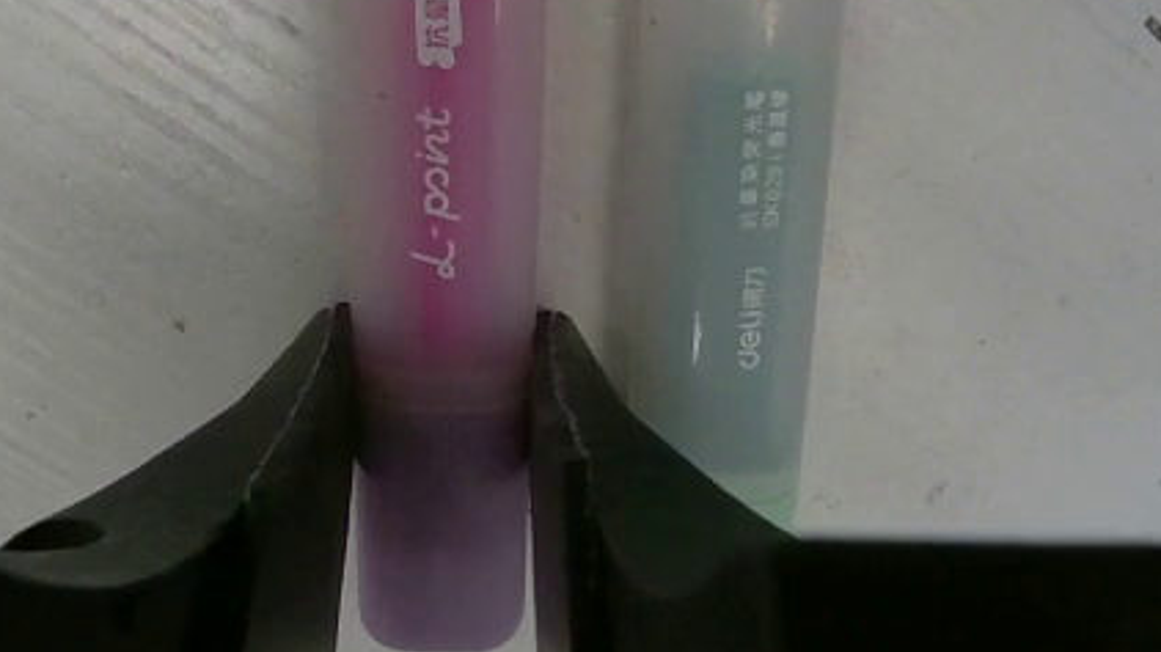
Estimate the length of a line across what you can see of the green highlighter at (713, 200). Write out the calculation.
Real size: about 2.7 cm
Edges: (615, 192), (823, 209)
Size in pixels = sqrt((823 - 615)^2 + (209 - 192)^2) = 209 px
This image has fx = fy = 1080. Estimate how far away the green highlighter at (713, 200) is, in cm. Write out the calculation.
Depth = focal length * real size / size in pixels = 1080 * 2.7 / 209 = 14.0 cm
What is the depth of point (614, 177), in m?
0.143
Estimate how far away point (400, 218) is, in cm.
12.7
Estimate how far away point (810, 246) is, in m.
0.139
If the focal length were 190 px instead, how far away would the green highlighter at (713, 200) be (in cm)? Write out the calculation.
Depth = focal length * real size / size in pixels = 190 * 2.7 / 209 = 2.5 cm
